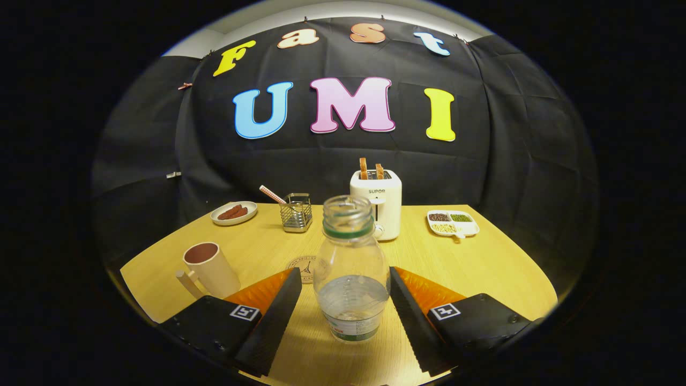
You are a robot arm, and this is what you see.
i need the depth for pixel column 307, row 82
22.7 in.
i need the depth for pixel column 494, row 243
12.9 in.
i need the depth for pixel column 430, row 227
17.2 in.
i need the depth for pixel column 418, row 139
25.2 in.
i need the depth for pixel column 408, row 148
25.7 in.
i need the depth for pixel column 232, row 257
12.9 in.
